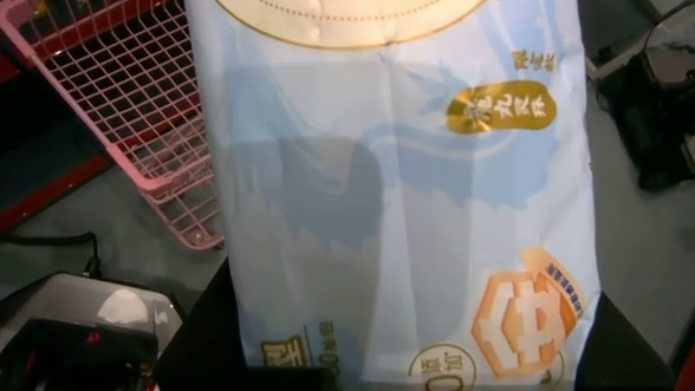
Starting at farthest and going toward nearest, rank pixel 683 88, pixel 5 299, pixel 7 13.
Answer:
pixel 683 88, pixel 5 299, pixel 7 13

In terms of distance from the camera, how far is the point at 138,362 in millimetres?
874

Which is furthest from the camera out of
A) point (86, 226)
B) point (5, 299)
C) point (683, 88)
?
point (683, 88)

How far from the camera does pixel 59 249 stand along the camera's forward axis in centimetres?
105.8

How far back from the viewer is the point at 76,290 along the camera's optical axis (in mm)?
869

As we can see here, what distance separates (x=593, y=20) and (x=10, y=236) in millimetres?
2439

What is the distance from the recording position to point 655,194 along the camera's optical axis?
5.668 ft

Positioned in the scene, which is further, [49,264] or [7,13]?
[49,264]

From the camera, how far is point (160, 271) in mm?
1122

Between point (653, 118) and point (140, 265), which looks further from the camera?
point (653, 118)

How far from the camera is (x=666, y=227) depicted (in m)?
1.718

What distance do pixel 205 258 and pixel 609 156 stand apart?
5.569 feet

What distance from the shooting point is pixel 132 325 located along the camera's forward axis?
890 millimetres

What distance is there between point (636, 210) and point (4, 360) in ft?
7.247

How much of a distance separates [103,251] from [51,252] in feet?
0.407

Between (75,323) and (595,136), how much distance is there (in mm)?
1938

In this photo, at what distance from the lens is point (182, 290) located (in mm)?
1136

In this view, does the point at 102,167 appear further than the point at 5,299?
Yes

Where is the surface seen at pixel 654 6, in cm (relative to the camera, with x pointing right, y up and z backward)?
(164.2, 101.5, -202.0)

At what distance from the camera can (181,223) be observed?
114.0cm

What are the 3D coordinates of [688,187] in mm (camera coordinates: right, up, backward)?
(1644, 41, -1801)

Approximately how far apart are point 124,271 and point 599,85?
2.106 m

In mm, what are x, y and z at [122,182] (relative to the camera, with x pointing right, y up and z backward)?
(-642, 36, -1109)
